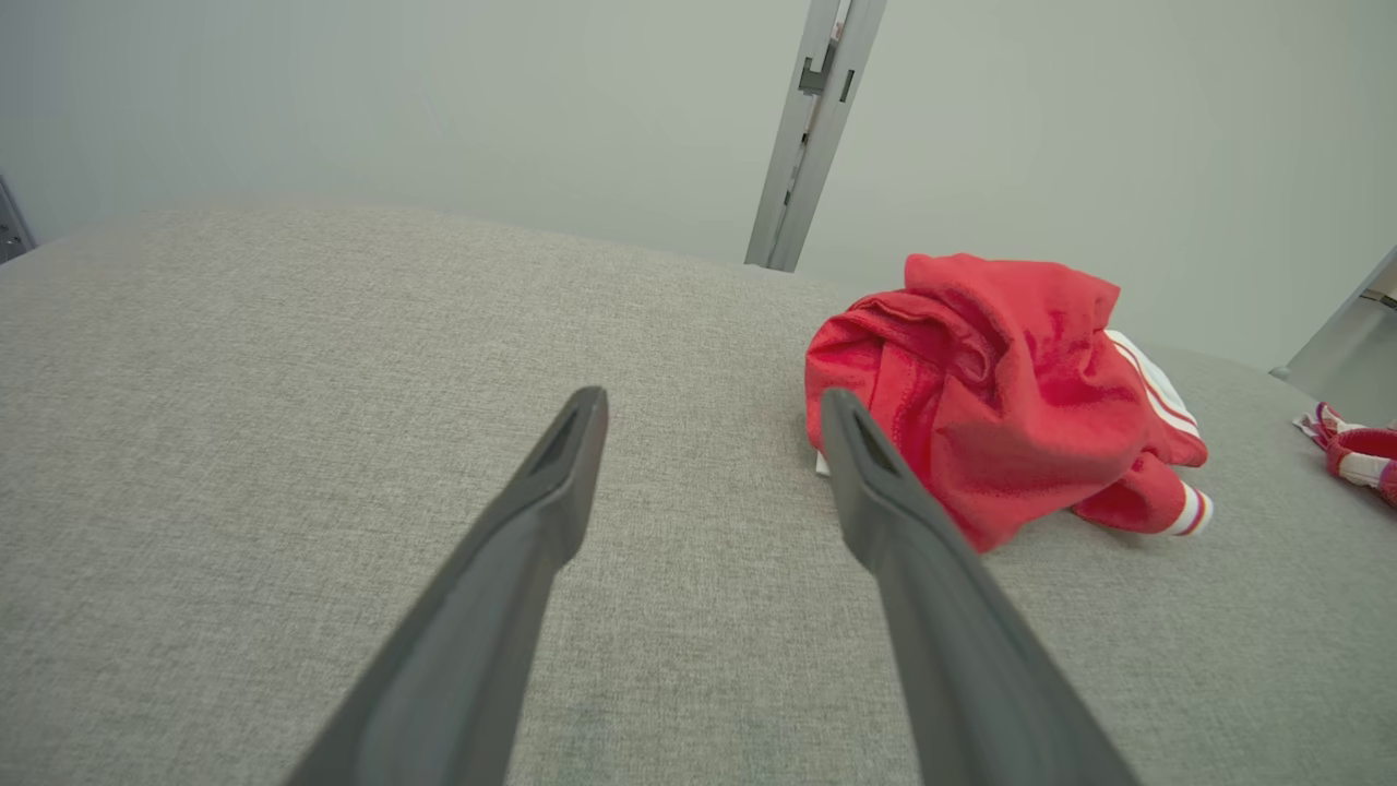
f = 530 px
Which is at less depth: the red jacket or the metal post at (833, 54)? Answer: red jacket
